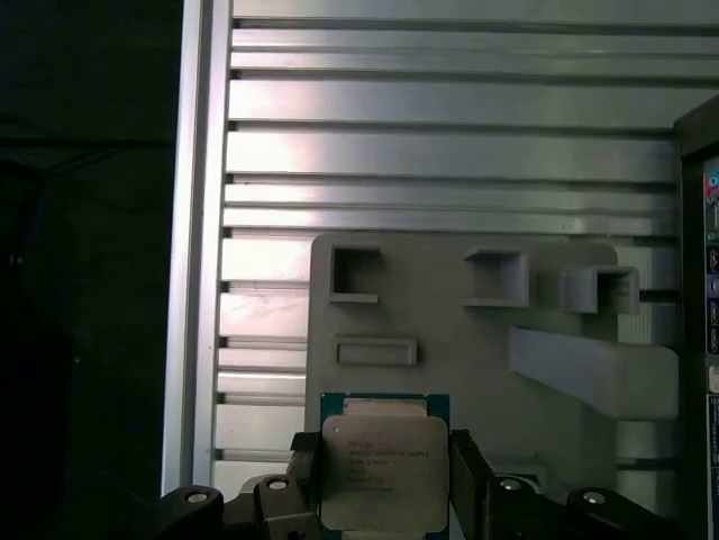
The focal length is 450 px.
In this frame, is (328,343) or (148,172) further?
(148,172)

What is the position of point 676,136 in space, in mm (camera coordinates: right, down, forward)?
(229, -99, 315)

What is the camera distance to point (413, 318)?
31.4 cm

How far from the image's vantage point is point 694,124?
29.6cm

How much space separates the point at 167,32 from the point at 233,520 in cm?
143.6

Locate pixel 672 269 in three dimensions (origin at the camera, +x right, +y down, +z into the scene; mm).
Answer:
(229, -4, 320)

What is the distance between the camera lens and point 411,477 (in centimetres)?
14.8

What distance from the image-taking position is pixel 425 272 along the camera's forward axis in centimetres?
31.6

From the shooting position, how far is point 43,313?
1.179 metres

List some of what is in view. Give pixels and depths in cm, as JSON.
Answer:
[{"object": "slatted metal desk", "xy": [449, 147], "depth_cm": 32.9}, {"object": "grey fixture plate", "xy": [449, 326], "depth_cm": 31.3}]

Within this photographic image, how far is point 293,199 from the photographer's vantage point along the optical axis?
0.328 meters

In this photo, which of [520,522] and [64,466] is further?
[64,466]

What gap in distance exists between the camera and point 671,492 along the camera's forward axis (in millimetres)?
312

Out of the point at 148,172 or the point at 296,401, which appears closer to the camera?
the point at 296,401

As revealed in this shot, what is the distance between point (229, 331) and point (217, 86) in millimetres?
183

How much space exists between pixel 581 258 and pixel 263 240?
0.229 m

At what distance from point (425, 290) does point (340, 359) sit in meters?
0.076

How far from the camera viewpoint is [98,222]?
3.916ft
